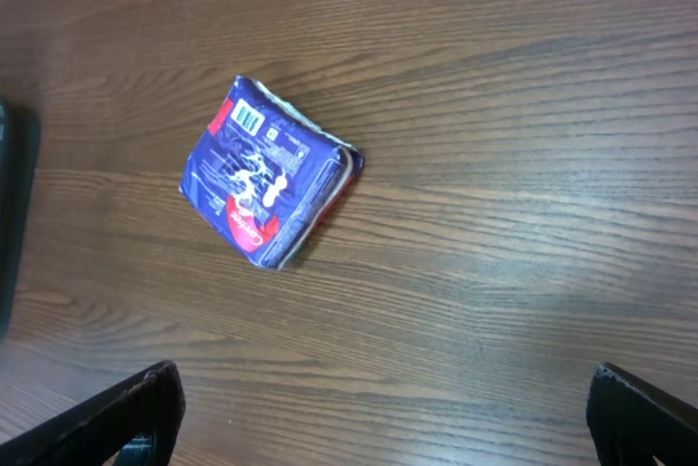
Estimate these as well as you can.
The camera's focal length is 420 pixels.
**Question:** if the hand moves 0.5 meters straight ahead, does it still fall short of the barcode seen at (250, 118)
**Answer:** No.

**Question:** For alignment with the barcode seen at (250, 118), would you move the gripper left or right? Reply in plain English.
**Answer:** Confirmed: left.

